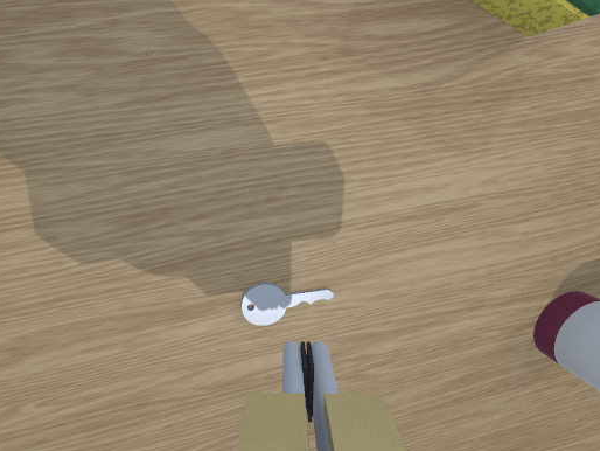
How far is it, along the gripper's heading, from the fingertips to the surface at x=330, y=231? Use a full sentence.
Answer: The remaining forward travel before the fingers are even with the surface at x=330, y=231 is 5.0 centimetres.
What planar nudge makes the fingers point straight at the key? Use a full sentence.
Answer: To point right at the key, I need to shift 1.4 centimetres to the left and 1.0 centimetres up.
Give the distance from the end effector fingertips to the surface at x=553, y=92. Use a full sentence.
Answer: The surface at x=553, y=92 sits 19.6 centimetres from the gripper's fingertips.
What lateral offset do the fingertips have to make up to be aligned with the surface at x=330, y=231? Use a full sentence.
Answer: The off-center distance of the surface at x=330, y=231 from the gripper centerline is 1.7 centimetres to the right.
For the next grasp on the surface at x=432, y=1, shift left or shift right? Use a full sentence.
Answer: The side of the gripper that the surface at x=432, y=1 is on is the right.
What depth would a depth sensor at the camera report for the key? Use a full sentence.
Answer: In this image, the depth of the key is roughly 18.1 centimetres.
